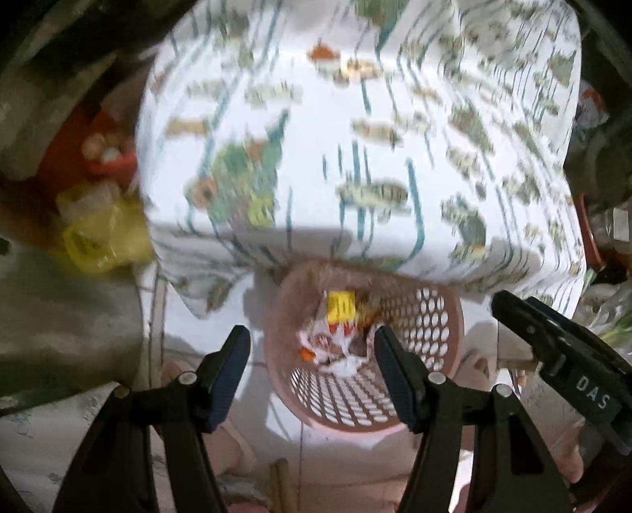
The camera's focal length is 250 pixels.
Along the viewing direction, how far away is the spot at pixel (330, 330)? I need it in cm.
Somewhere near 43.3 centimeters.
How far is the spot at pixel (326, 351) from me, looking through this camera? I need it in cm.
Its depth is about 41.9 centimeters.
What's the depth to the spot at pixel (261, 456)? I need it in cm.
Approximately 36.6 centimeters.
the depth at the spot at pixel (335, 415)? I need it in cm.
25.3 centimeters, roughly.
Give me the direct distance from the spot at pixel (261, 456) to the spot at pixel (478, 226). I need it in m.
About 0.531 meters apart.
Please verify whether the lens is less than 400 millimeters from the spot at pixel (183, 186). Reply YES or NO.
YES
